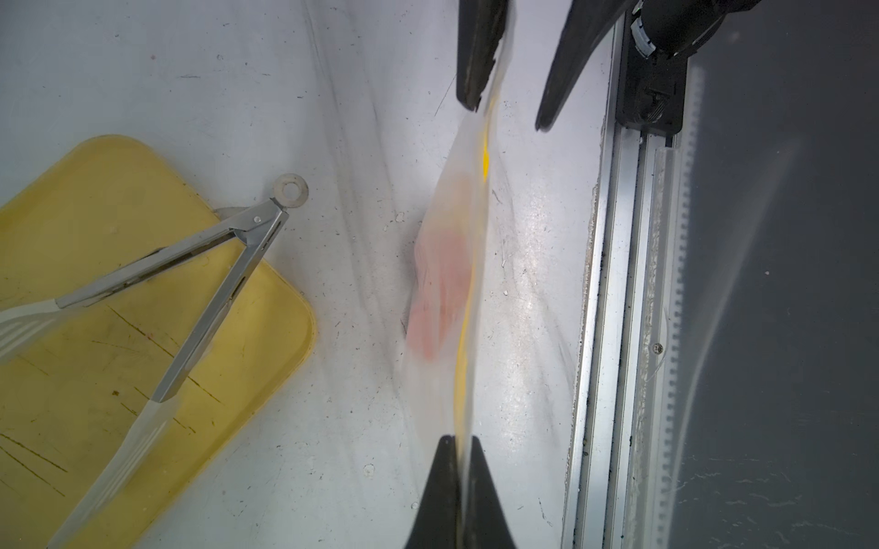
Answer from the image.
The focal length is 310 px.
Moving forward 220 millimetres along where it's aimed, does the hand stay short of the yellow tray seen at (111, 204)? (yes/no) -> no
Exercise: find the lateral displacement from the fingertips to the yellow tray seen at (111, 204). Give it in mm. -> 255 left
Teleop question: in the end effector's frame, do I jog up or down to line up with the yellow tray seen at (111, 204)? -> up
